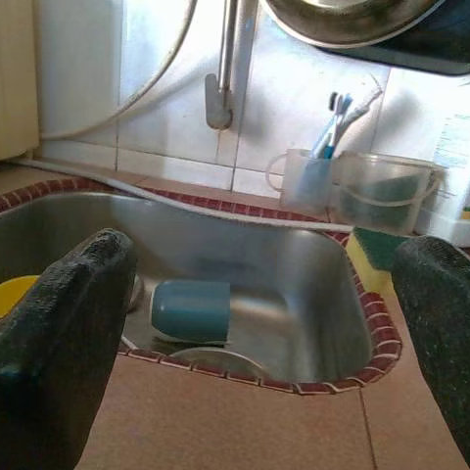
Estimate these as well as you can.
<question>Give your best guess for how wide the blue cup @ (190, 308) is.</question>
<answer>92 mm</answer>
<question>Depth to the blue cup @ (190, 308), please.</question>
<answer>463 mm</answer>
